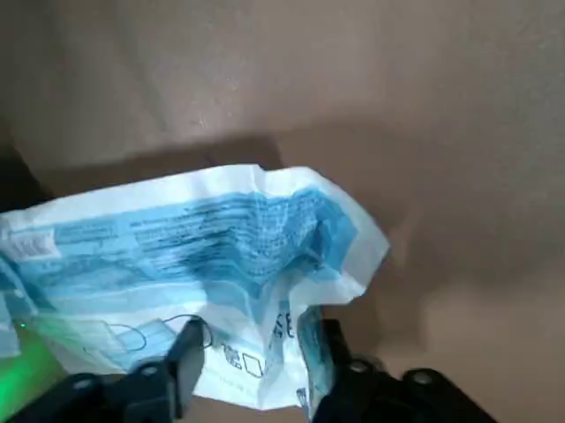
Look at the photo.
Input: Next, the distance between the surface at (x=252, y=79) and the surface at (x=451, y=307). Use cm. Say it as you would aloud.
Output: twelve centimetres
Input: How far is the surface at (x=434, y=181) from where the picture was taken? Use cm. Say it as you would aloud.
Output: twelve centimetres
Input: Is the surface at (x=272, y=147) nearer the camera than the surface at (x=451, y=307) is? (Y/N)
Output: Y
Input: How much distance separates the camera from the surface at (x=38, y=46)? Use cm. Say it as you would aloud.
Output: twelve centimetres
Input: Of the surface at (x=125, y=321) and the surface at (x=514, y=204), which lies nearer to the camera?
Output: the surface at (x=514, y=204)
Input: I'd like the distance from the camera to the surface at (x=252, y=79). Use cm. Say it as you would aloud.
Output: eleven centimetres
